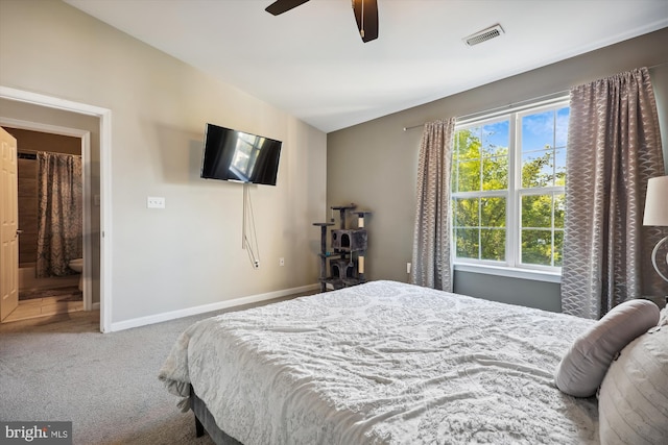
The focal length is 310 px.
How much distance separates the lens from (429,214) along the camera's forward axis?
3344mm

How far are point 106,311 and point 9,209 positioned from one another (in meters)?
1.80

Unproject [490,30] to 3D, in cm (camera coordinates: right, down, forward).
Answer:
(116, -143, 231)

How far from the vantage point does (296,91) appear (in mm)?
3627

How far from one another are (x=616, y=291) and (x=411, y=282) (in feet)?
5.64

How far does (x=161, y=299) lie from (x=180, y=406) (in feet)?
6.58

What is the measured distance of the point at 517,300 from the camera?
288cm

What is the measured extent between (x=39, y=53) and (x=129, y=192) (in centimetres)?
130

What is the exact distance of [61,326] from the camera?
308 cm

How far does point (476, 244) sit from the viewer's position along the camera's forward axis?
323 cm

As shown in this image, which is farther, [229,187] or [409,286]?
[229,187]

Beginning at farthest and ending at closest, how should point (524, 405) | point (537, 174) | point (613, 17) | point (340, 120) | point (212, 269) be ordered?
point (340, 120) > point (212, 269) > point (537, 174) > point (613, 17) > point (524, 405)

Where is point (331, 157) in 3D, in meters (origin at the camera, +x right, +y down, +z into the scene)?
(-0.04, -0.98, 4.73)

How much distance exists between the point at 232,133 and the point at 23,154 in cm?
382

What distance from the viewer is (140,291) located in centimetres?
315

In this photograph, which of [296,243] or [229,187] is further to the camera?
[296,243]

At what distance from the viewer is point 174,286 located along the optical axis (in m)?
3.37

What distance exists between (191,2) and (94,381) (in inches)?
113

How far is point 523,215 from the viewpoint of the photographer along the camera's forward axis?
2.92 metres

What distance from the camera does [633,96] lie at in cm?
221

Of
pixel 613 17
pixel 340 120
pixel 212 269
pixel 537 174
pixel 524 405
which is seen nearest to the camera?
pixel 524 405

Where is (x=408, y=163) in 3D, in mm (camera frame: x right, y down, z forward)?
(886, -706, 3695)

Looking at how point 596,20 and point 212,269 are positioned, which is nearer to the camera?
point 596,20
